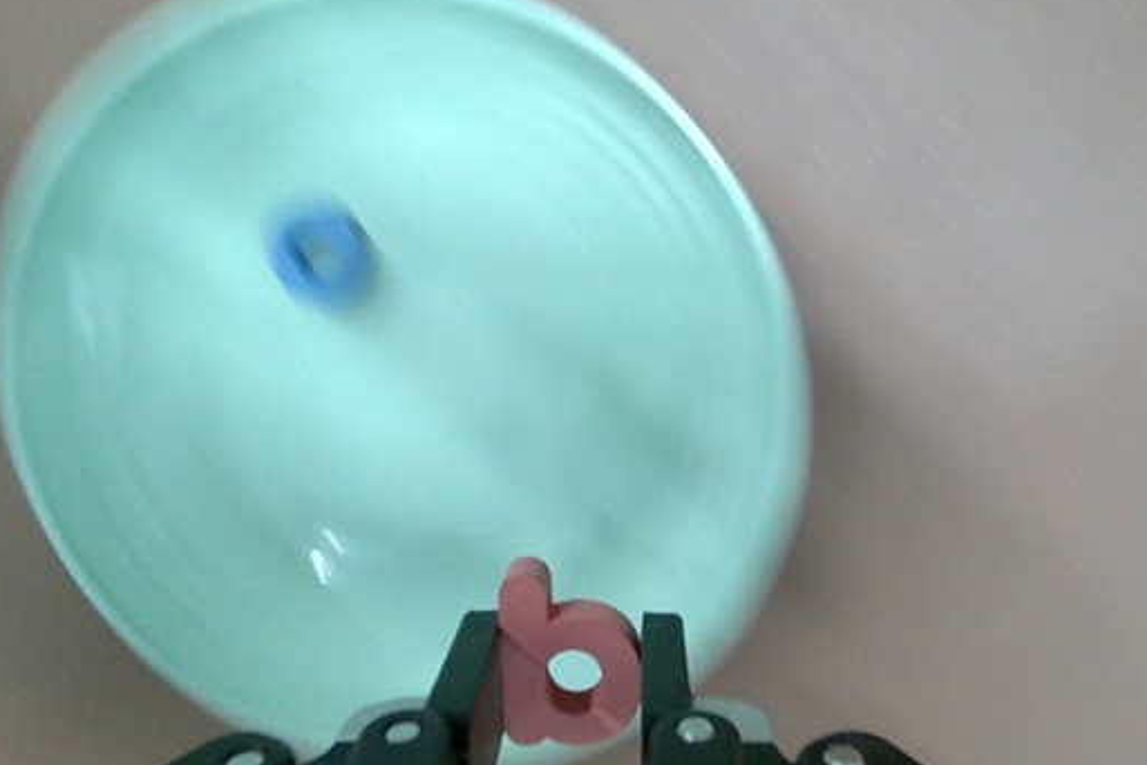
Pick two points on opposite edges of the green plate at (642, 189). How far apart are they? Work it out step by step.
Real size ≈ 19.8 cm
Opposite edges: (0, 412), (778, 264)
Apparent size = √((778 - 0)² + (412 - 264)²) = 792 px
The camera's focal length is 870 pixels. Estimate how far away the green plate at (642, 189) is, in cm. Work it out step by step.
Distance = focal length × real size / apparent size = 870 × 19.8 / 792 = 21.8 cm
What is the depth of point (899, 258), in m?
0.216
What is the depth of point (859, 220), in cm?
21.5
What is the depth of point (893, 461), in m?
0.226
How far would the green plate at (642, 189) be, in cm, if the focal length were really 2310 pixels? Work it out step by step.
Distance = focal length × real size / apparent size = 2310 × 19.8 / 792 = 57.8 cm
